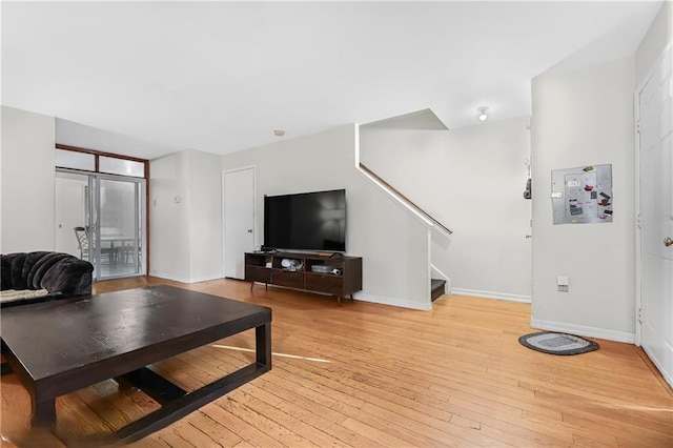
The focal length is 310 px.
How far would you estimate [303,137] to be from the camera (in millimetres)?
4660

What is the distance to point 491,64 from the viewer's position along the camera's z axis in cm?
264

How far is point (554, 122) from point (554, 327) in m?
1.88

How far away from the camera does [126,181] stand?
5.93 meters

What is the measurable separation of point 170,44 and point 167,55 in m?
0.18

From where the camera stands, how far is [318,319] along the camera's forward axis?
10.7 ft

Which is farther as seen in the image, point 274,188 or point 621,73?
point 274,188

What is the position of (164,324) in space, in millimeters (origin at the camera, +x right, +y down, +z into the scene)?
(-1002, 585, 1783)

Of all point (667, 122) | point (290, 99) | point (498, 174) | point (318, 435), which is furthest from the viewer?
point (498, 174)

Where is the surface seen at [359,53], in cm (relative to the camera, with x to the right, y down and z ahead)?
(18, -138, 247)

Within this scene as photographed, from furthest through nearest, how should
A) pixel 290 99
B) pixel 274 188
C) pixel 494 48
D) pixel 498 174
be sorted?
pixel 274 188, pixel 498 174, pixel 290 99, pixel 494 48

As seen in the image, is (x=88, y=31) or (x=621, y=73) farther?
(x=621, y=73)

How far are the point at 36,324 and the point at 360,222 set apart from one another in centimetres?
316

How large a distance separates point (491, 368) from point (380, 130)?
3.79 meters

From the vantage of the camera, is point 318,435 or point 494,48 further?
point 494,48

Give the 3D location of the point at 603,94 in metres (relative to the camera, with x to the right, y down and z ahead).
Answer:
(2.29, -1.11, 2.62)

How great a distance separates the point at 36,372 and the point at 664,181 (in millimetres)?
3469

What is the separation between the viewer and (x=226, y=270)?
5766 millimetres

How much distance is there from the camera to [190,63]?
103 inches

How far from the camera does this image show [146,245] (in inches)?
242

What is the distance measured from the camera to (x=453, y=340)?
2635 mm

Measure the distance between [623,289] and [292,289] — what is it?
12.2 feet

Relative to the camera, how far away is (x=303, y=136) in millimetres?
4645
